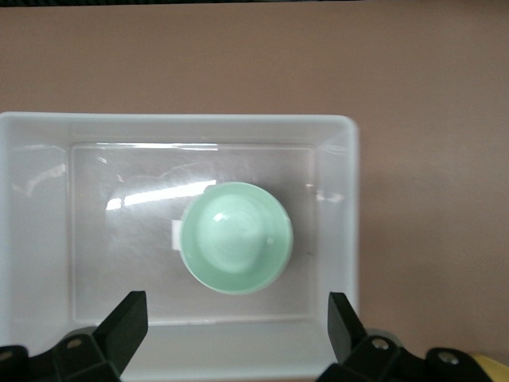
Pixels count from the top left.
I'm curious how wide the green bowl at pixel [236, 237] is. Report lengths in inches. 5.3 in.
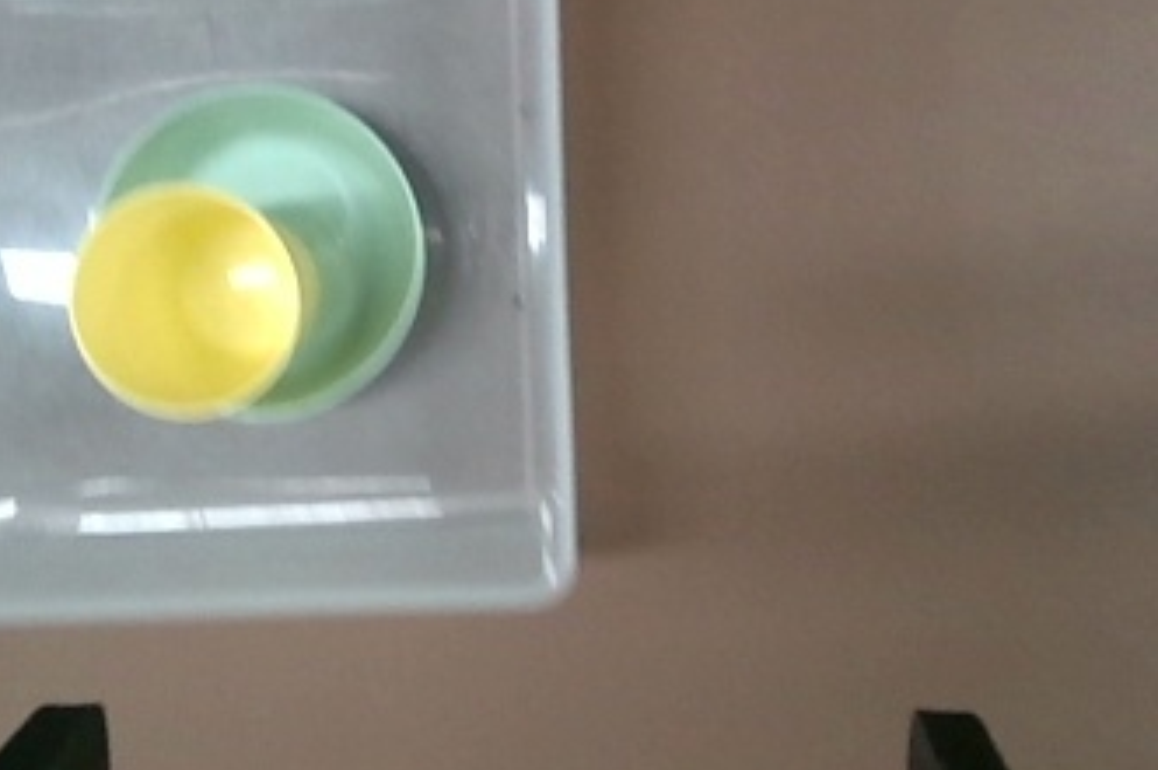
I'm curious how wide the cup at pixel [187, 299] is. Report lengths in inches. 2.9 in.
